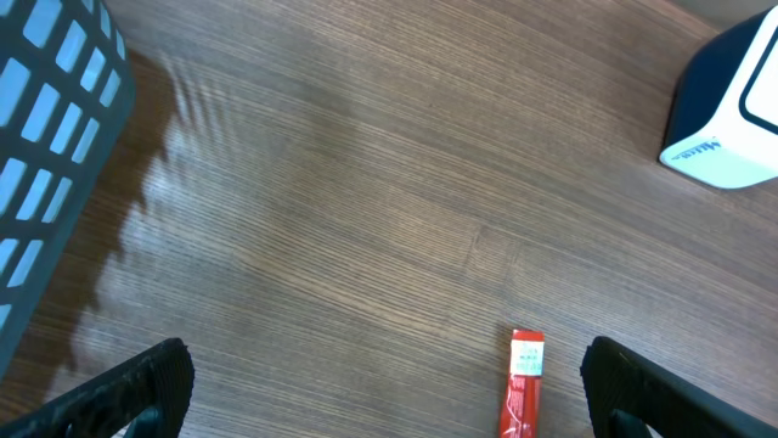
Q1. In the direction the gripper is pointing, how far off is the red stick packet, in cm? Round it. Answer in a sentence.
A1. The forward distance from the fingertips along the approach axis to the red stick packet is 14 cm.

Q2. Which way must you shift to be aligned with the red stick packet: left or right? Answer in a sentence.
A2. Compared with the jaws, the red stick packet is off to the right.

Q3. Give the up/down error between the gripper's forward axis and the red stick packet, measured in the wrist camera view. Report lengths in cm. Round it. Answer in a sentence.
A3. From the hand camera's perspective, the red stick packet is offset from the gripper centerline by 18 cm down.

